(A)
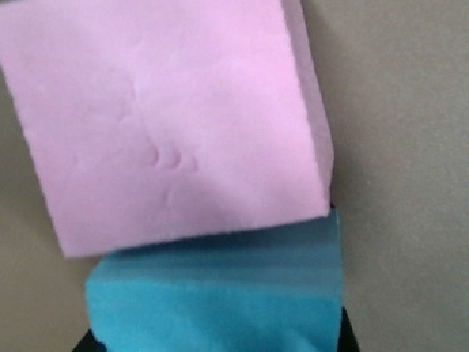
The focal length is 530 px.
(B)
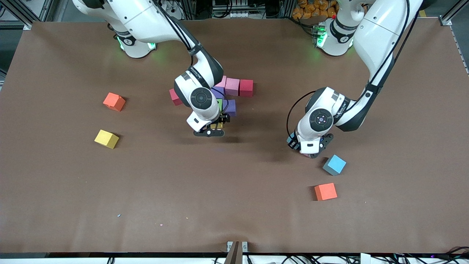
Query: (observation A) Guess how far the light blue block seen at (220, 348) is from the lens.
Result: approx. 126mm
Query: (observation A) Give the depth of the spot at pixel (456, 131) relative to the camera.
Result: approx. 159mm
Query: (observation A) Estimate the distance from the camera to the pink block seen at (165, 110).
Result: approx. 111mm
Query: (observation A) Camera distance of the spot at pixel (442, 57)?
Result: approx. 153mm
